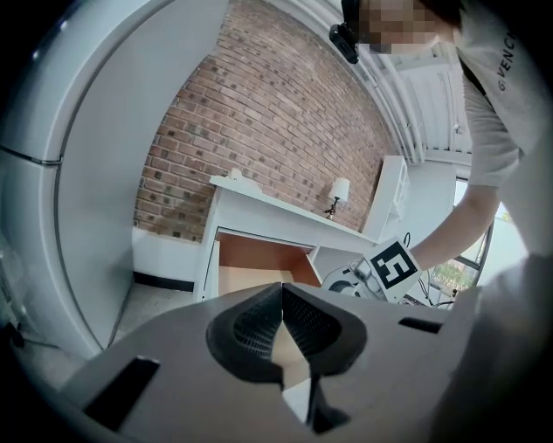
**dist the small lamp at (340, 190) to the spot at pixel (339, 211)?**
The small lamp at (340, 190) and the spot at pixel (339, 211) sit about 35.6cm from each other.

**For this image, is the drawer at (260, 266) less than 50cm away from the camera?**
Yes.

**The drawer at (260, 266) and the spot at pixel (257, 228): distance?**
A straight line from the drawer at (260, 266) to the spot at pixel (257, 228) would be 16.1cm long.

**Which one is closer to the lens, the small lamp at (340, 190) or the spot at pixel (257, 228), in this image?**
Comparing the small lamp at (340, 190) with the spot at pixel (257, 228), the nearer to the camera is the spot at pixel (257, 228).

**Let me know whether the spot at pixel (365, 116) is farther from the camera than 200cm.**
No.

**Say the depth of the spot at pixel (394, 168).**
Relative to the camera, the spot at pixel (394, 168) sits at a depth of 126.9cm.

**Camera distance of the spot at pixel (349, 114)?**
Along the camera's viewing axis, the spot at pixel (349, 114) is 99.2cm out.

